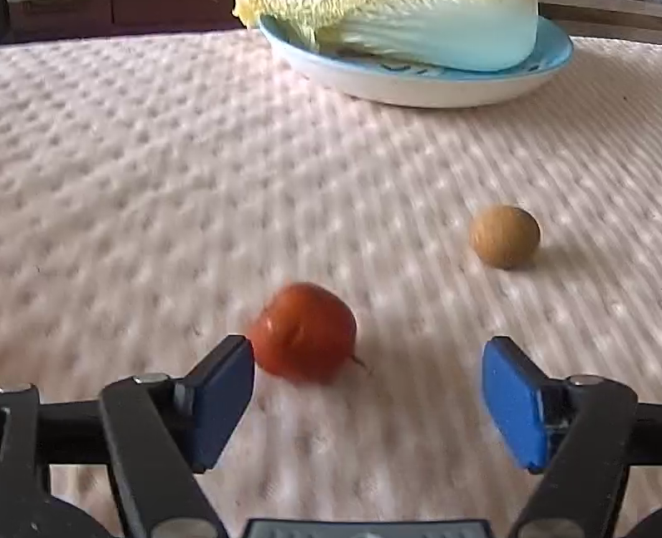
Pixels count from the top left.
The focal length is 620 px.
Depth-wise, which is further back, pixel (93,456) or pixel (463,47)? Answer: Pixel (463,47).
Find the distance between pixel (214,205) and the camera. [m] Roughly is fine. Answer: 0.26 m.
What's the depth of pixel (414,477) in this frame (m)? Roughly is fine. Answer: 0.16 m.
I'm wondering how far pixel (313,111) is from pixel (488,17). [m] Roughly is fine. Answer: 0.12 m.
